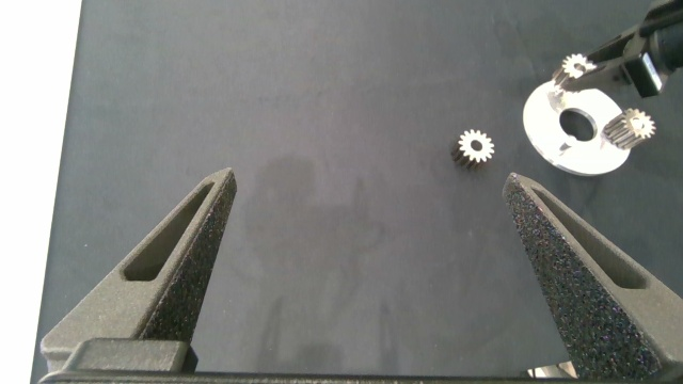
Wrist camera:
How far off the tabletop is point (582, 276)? 28.4 centimetres
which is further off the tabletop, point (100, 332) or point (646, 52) point (100, 332)
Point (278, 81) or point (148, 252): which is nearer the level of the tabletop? point (278, 81)
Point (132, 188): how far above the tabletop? 0.0 centimetres
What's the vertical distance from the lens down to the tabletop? 36.4 centimetres
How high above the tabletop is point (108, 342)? 29.5 centimetres
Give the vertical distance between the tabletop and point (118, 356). 29.7 centimetres
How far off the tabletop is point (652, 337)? 29.8 centimetres
